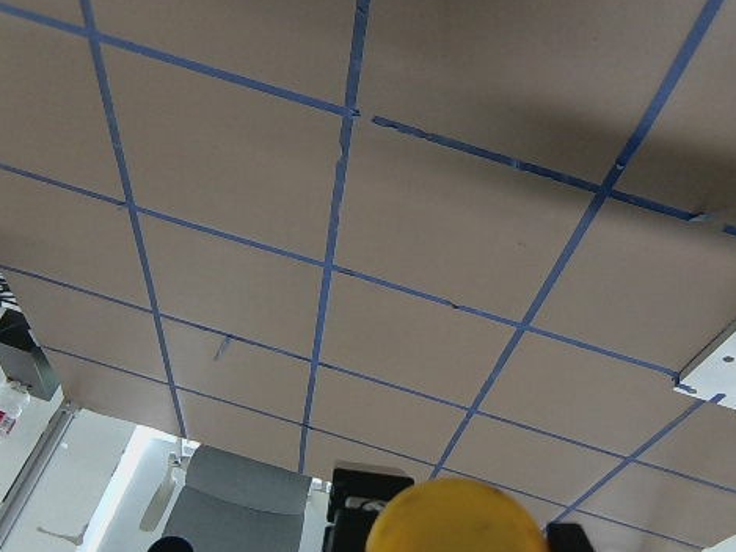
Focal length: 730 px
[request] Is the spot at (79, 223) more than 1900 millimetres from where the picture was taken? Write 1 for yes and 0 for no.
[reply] 0
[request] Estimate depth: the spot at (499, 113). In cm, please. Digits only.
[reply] 61.3
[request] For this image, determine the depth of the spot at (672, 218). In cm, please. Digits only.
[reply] 65.0
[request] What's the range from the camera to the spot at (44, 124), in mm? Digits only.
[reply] 794
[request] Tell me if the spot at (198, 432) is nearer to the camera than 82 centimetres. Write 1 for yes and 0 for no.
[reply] 0
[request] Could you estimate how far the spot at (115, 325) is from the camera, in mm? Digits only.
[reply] 1131
